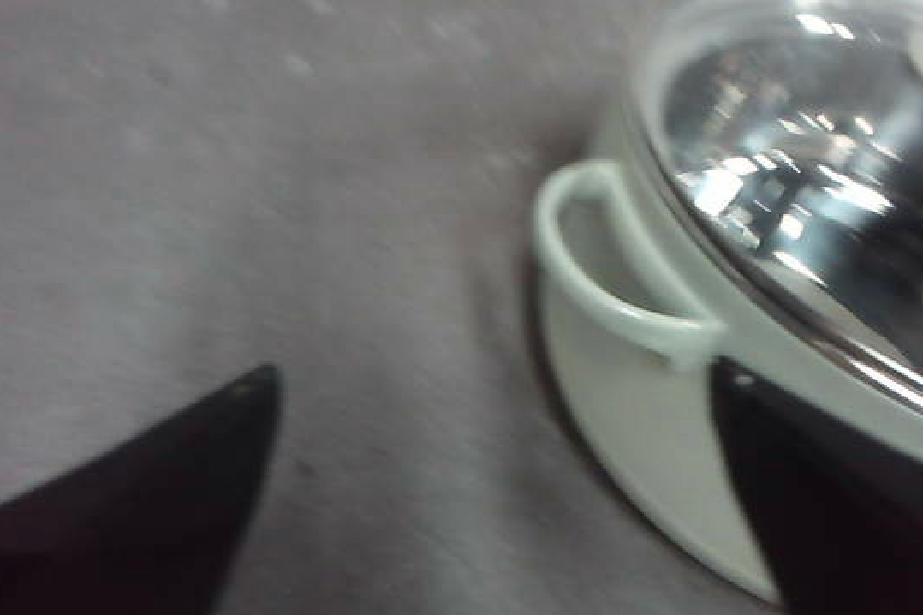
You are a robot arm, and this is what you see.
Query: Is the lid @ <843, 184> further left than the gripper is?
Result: No
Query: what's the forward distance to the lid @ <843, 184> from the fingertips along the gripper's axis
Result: I'd say 253mm.
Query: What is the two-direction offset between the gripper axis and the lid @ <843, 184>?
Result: You'd move 171mm to the right and 42mm down.
